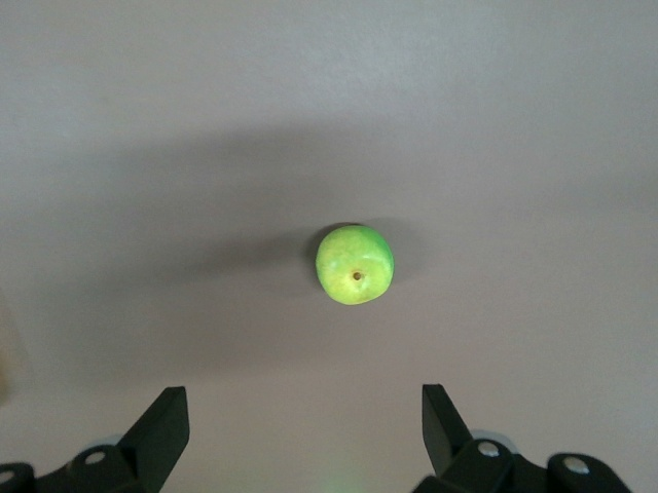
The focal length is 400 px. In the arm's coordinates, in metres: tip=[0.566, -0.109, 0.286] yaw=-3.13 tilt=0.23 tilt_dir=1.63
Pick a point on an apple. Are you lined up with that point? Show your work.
Apple: at (355, 265)
Where the gripper would land: (315, 211)
Error right in the picture ~ 0.039 m
Error up in the picture ~ -0.040 m
Picture right, in the arm's axes = (cos(yaw), sin(yaw)) = (cos(-3.13), sin(-3.13)) = (-1.000, -0.012)
Picture up, in the arm's axes = (-sin(yaw), cos(yaw)) = (0.012, -1.000)
Move = error right * picture right + error up * picture up = 0.039 * (-1.000, -0.012) + (-0.040) * (0.012, -1.000) = (-0.039, 0.040) m
New position = tip + move = (0.566, -0.109) + (-0.039, 0.040) = (0.527, -0.069) m
Length of the move = sqrt((-0.039)**2 + 0.040**2) = 0.056 m
Lined up (within 0.02 m)? 0.056 >= 0.02, so no
